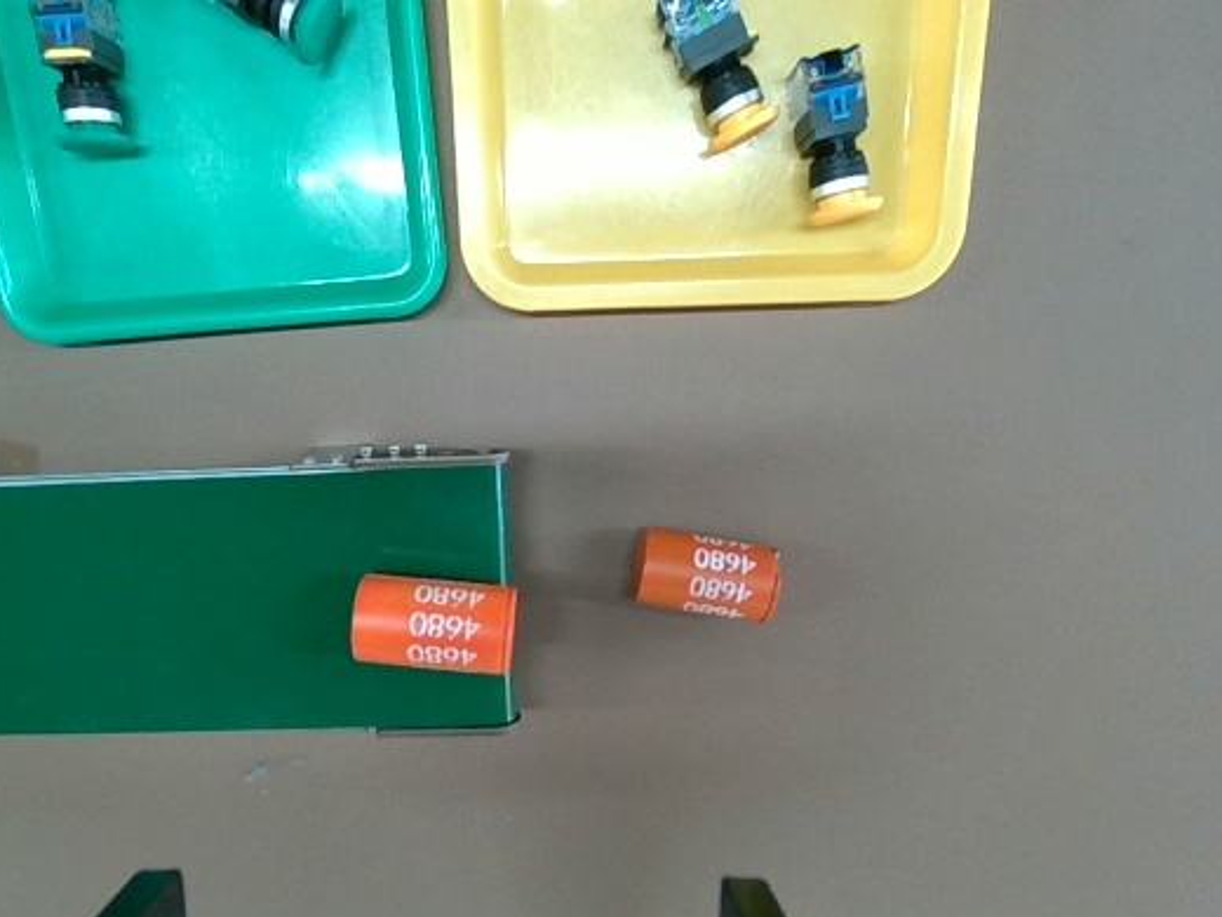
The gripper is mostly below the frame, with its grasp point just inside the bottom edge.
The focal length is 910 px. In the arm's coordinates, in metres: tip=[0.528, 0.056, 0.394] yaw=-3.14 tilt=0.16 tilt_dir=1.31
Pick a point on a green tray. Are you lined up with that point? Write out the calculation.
Green tray: pixel (276, 201)
Going straight down, the gripper lands at: (523, 493)
Offset right in the picture: about -0.137 m
Offset up in the picture: about 0.166 m
Picture right, in the arm's axes = (cos(yaw), sin(yaw)) = (cos(-3.14), sin(-3.14)) = (-1.000, -0.002)
Picture up, in the arm's axes = (-sin(yaw), cos(yaw)) = (0.002, -1.000)
Move = offset right * picture right + offset up * picture up = -0.137 * (-1.000, -0.002) + 0.166 * (0.002, -1.000) = (0.137, -0.166) m
New position = tip + move = (0.528, 0.056) + (0.137, -0.166) = (0.665, -0.110) m
Distance to move = sqrt(0.137^2 + (-0.166)^2) = 0.215 m
Lined up (within 0.02 m)? 0.215 >= 0.02, so no
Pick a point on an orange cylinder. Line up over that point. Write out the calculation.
Orange cylinder: pixel (433, 624)
Going straight down, the gripper lands at: (523, 493)
Offset right in the picture: about -0.044 m
Offset up in the picture: about -0.052 m
Picture right, in the arm's axes = (cos(yaw), sin(yaw)) = (cos(-3.14), sin(-3.14)) = (-1.000, -0.002)
Picture up, in the arm's axes = (-sin(yaw), cos(yaw)) = (0.002, -1.000)
Move = offset right * picture right + offset up * picture up = -0.044 * (-1.000, -0.002) + (-0.052) * (0.002, -1.000) = (0.044, 0.052) m
New position = tip + move = (0.528, 0.056) + (0.044, 0.052) = (0.572, 0.108) m
Distance to move = sqrt(0.044^2 + 0.052^2) = 0.068 m
Lined up before the move (within 0.02 m)? 0.068 >= 0.02, so no
